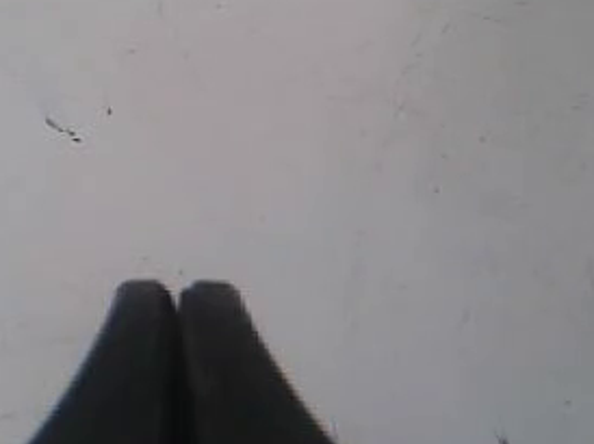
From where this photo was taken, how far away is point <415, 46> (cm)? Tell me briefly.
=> Looking through the camera, point <415, 46> is about 27.7 cm away.
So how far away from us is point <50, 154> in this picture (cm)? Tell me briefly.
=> The camera is separated from point <50, 154> by 23.3 cm.
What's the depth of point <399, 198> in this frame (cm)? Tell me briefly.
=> Along the camera's viewing axis, point <399, 198> is 24.1 cm out.
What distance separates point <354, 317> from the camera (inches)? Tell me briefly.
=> The depth of point <354, 317> is 8.5 in.
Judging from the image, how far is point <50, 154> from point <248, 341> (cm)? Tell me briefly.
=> Measured in 3D, the distance from point <50, 154> to point <248, 341> is 14.1 cm.
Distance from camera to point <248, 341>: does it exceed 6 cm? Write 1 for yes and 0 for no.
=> 1
